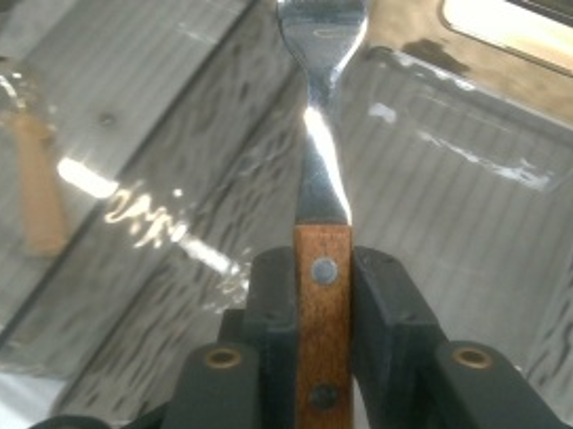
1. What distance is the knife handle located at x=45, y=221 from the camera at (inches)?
9.5 inches
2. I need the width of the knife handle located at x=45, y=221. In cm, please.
1.9 centimetres
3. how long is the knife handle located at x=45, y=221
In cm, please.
7.9 centimetres
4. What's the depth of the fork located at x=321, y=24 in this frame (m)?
0.095 metres
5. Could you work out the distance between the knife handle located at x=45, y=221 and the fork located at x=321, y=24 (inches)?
7.9 inches
